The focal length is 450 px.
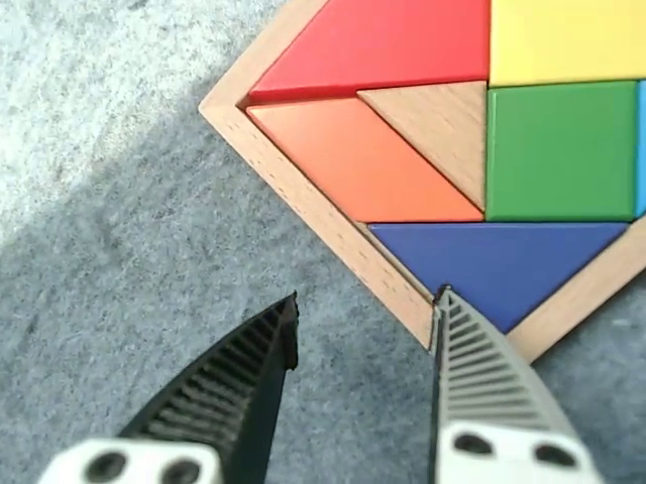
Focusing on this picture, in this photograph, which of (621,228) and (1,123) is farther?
(1,123)

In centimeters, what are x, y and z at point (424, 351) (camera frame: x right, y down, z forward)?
(3.0, 3.3, 13.7)

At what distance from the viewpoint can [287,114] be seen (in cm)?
13.6

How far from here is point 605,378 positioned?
12.5 cm

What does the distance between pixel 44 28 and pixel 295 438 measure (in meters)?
0.17

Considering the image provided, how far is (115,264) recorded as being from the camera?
0.16m

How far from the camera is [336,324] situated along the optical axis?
0.14 metres

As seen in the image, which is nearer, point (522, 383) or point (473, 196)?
point (522, 383)

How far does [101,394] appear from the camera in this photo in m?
0.16

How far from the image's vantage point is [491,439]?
7.4 cm

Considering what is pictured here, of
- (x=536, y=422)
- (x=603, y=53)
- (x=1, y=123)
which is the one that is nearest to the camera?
(x=536, y=422)

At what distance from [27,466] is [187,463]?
5.70 inches

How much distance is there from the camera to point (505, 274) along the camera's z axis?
124mm

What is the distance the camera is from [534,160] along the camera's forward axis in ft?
0.39

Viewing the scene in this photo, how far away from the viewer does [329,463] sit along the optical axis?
0.474 ft

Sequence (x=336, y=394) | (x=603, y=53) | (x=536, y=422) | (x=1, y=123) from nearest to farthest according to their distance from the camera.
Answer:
1. (x=536, y=422)
2. (x=603, y=53)
3. (x=336, y=394)
4. (x=1, y=123)

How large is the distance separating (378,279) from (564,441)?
0.07 meters

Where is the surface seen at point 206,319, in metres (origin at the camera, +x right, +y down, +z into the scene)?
(-0.039, 0.026, 0.153)

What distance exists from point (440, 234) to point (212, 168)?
7.7 centimetres

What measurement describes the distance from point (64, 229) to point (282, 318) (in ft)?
0.32

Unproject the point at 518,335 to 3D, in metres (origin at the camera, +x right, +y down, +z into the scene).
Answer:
(0.053, 0.025, 0.124)

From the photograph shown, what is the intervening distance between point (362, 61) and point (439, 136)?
3.1 cm

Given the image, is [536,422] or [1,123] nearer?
[536,422]
